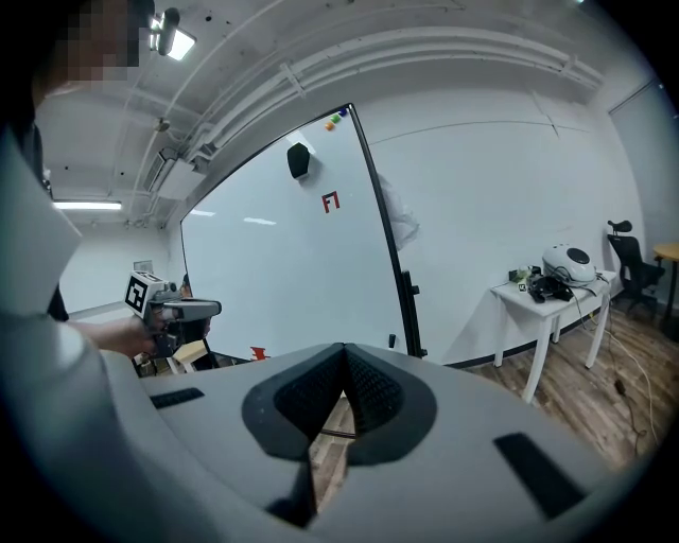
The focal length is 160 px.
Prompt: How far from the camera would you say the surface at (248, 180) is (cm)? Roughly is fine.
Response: 55 cm

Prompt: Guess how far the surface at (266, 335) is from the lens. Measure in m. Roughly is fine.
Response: 0.61 m

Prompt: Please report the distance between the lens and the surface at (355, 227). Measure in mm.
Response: 447 mm

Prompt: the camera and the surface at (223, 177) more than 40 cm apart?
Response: yes

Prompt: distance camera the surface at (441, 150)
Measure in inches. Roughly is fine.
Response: 40 in

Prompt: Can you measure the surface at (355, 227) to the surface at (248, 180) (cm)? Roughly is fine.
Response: 49 cm

